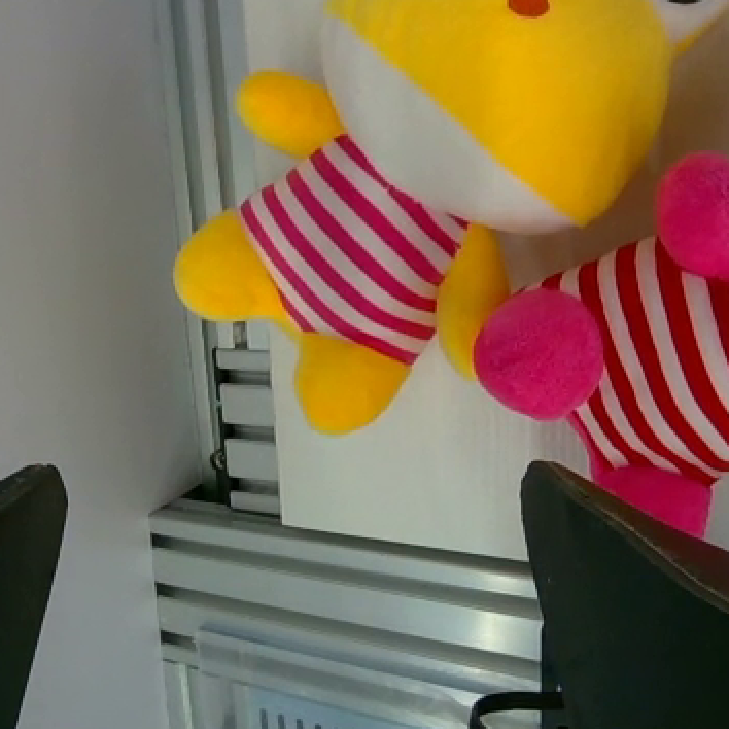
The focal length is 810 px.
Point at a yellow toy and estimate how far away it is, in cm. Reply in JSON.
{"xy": [501, 46], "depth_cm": 22.2}
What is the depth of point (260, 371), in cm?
40.7
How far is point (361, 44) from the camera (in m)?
0.245
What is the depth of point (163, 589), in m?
0.454
